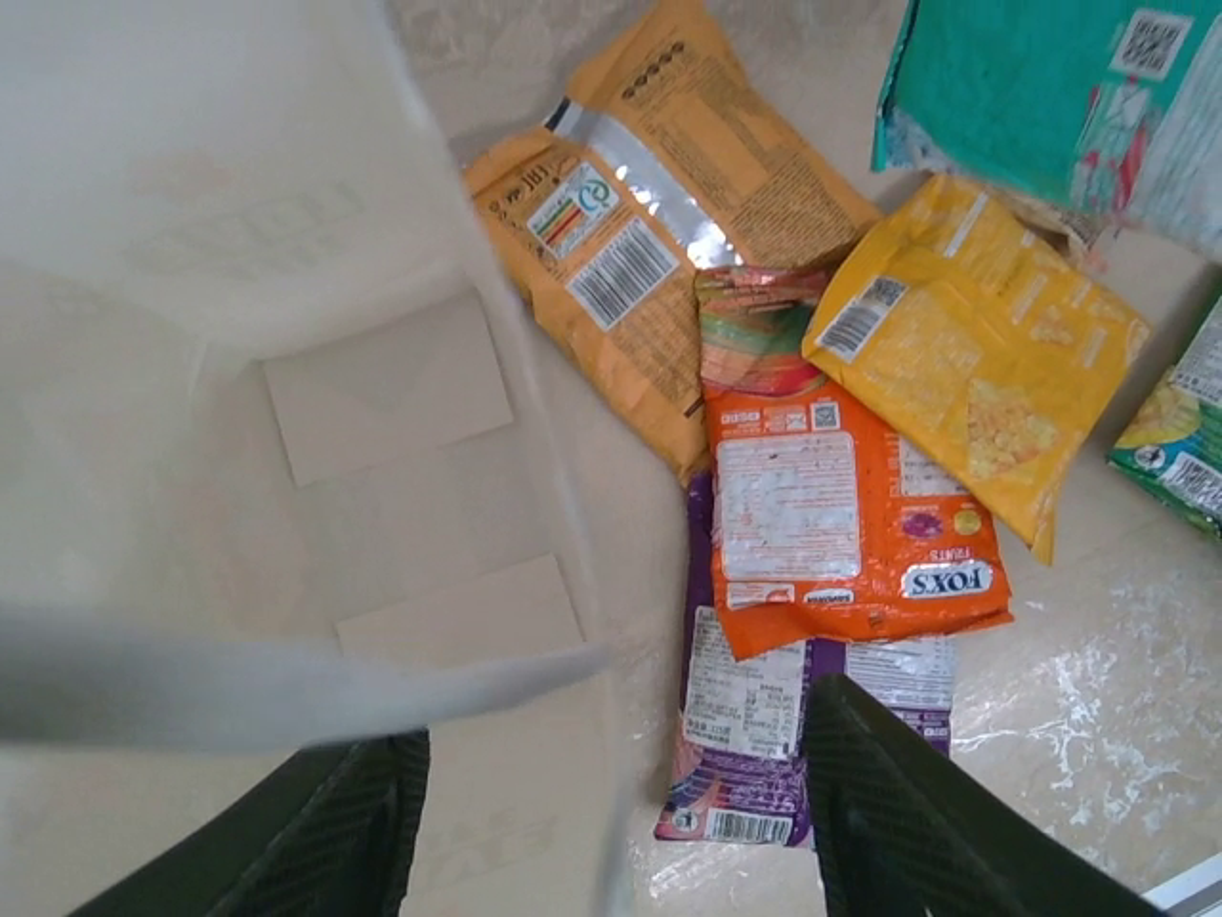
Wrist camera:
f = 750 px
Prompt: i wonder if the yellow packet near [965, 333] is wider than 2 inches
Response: yes

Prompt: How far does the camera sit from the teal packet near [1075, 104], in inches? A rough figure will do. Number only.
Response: 7

